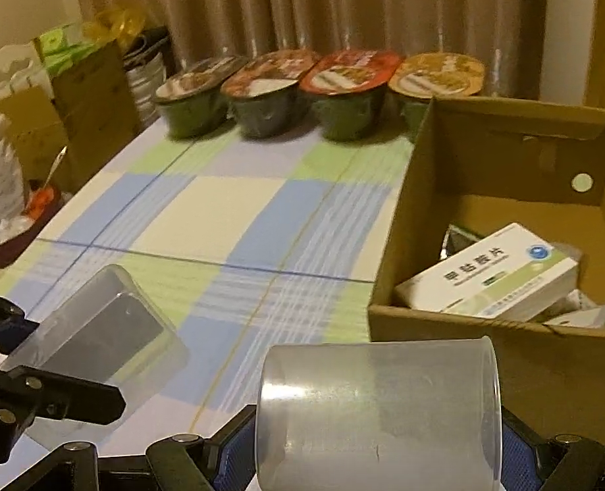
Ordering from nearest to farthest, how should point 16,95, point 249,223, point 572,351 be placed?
point 572,351
point 249,223
point 16,95

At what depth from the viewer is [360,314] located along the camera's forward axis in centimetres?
44.5

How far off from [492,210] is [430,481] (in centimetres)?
47.6

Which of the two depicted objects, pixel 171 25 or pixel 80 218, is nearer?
pixel 80 218

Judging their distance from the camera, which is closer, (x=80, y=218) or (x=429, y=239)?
(x=429, y=239)

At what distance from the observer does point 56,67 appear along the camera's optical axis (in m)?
1.239

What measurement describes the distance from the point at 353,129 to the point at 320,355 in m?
0.597

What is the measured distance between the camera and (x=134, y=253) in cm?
58.3

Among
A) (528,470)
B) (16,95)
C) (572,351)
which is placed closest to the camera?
(528,470)

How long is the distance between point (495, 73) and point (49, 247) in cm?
141.1

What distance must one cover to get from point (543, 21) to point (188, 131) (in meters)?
1.196

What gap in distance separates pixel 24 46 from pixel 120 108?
47.9 centimetres

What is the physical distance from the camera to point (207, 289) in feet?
1.667

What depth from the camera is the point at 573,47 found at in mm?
784

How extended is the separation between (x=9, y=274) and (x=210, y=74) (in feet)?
1.487

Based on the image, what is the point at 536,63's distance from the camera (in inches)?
55.59

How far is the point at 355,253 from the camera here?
1.686 feet

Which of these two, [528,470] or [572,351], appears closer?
[528,470]

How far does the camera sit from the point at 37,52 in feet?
4.782

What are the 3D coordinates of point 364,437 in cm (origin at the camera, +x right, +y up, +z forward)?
(1.4, -4.7, 11.4)

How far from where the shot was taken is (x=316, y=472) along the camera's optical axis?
4.49 inches

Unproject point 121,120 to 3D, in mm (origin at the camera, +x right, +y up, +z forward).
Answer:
(-594, 413, 1517)

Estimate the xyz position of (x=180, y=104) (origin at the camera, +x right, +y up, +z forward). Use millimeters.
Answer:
(-196, 224, 752)
